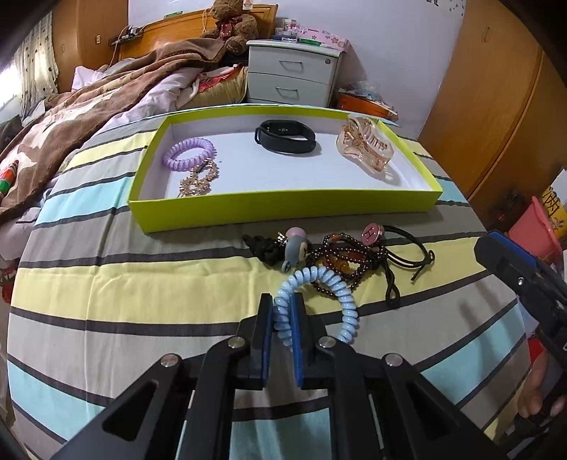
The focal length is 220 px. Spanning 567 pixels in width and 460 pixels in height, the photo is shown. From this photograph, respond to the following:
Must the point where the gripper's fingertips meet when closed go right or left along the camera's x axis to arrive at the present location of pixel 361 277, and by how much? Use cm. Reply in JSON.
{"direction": "right", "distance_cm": 5.8}

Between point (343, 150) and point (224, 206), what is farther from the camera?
point (343, 150)

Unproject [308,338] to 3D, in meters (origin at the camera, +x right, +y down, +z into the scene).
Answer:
(0.011, 0.038, 0.082)

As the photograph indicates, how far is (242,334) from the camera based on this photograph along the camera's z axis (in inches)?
3.39

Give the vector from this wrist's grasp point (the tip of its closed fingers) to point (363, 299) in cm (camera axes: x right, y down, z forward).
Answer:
(5.7, 0.3, 0.8)

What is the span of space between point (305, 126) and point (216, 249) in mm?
180

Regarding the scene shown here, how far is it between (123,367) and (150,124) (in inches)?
12.28

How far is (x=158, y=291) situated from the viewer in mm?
124

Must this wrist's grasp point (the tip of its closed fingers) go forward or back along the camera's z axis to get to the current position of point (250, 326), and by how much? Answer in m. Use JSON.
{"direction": "back", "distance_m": 0.038}

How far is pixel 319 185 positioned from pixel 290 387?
16.5 centimetres

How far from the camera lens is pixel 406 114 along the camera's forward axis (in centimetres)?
104.5

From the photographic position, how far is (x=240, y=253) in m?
0.15

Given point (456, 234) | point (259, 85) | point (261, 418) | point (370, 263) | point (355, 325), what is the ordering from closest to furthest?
point (261, 418), point (355, 325), point (370, 263), point (456, 234), point (259, 85)

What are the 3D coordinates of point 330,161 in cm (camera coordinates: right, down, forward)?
(5.4, -8.8, 21.8)

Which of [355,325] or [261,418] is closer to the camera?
[261,418]

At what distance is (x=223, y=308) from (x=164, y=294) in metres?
0.04

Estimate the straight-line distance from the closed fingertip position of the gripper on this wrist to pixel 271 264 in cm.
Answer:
2.4

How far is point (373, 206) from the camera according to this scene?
17.1 cm

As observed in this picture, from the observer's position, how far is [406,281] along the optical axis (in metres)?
0.15

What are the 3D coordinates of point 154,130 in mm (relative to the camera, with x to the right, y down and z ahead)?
(-174, -157, 236)

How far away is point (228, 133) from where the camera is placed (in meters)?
0.23

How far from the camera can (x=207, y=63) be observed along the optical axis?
2.220 ft

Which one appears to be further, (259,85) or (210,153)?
(259,85)

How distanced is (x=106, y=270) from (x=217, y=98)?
2.841 ft

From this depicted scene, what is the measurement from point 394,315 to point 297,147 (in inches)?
7.08

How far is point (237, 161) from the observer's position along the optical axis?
0.20m

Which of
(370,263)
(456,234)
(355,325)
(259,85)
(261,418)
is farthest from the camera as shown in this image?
(259,85)
